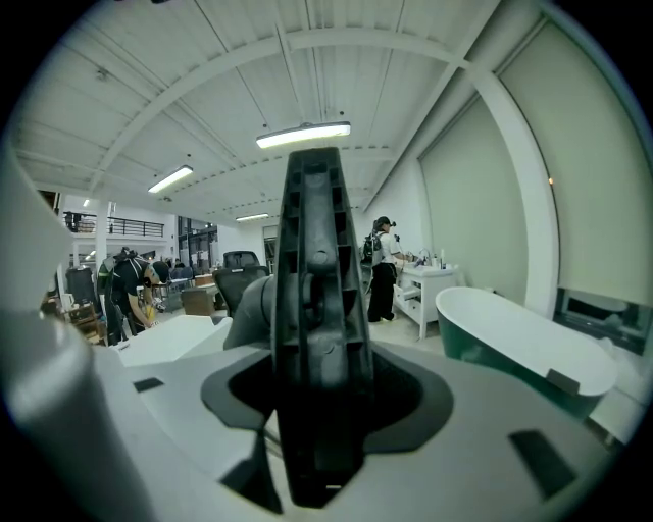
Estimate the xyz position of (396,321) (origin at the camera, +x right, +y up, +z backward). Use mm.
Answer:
(988, -853, -2035)

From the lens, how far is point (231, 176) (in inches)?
100.89

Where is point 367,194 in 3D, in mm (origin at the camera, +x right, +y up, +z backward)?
(1176, 2012, -4233)

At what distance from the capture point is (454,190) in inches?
59.52

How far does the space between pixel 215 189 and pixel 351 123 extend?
3.255 meters

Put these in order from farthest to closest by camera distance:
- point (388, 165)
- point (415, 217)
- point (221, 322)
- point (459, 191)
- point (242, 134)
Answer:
1. point (388, 165)
2. point (415, 217)
3. point (242, 134)
4. point (459, 191)
5. point (221, 322)

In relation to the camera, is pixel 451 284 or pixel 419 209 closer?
pixel 451 284

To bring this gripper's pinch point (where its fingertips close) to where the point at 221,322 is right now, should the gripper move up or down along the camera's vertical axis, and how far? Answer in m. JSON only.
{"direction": "down", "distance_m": 0.467}

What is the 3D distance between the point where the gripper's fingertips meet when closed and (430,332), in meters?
2.092

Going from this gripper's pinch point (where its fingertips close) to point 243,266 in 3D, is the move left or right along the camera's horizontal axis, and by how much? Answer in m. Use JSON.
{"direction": "left", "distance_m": 0.710}

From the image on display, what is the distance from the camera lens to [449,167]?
1.505 meters

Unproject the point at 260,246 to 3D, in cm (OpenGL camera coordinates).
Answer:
(-200.2, 48.9, -437.1)

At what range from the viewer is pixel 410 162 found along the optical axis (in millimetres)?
2178

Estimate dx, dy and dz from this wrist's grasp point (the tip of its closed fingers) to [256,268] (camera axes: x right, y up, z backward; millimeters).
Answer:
(-609, 0, -1157)

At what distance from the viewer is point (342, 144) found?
7.365ft

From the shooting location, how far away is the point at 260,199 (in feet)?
13.543

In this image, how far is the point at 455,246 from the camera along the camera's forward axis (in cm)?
164.5

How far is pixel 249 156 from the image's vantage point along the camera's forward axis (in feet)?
7.234

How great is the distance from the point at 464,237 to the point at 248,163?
3597mm

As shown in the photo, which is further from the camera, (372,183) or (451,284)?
(372,183)

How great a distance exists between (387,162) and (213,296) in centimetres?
403.5

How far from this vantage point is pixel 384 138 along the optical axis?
207.3 cm

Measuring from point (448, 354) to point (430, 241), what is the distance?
1817 millimetres

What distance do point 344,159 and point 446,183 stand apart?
169.1 cm

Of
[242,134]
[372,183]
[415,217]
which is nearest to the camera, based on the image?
[242,134]

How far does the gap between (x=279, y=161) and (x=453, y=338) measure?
335.3 cm

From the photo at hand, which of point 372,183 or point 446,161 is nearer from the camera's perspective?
point 446,161
